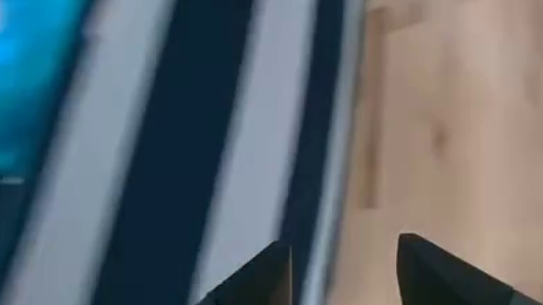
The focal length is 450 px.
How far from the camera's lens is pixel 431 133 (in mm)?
348

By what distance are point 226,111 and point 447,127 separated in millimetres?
188

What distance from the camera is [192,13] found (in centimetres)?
22.4

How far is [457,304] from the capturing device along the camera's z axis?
2.74 inches

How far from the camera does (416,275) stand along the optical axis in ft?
0.28

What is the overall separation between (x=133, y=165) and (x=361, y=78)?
0.884 ft

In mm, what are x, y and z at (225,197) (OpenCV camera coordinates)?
(-25, 25, 246)

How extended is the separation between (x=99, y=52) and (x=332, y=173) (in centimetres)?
22.7

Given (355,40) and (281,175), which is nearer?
(281,175)

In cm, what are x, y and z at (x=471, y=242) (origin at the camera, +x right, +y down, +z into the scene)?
(14.1, 6.3, 30.0)

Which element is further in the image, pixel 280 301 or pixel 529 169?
pixel 529 169

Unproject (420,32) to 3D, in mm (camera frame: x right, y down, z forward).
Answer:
(131, -105, 389)

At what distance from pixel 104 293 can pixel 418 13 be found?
346mm

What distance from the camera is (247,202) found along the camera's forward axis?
0.865 ft

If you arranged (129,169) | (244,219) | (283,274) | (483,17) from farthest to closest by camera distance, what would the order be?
(483,17) → (244,219) → (129,169) → (283,274)

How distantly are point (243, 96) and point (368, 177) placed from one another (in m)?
0.15

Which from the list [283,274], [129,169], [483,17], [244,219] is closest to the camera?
[283,274]

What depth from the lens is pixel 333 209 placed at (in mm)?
367

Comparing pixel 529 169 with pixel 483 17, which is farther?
pixel 483 17

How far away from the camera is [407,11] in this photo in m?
0.41

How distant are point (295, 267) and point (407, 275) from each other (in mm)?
229

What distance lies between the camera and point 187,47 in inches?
8.70

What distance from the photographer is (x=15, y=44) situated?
0.897 feet
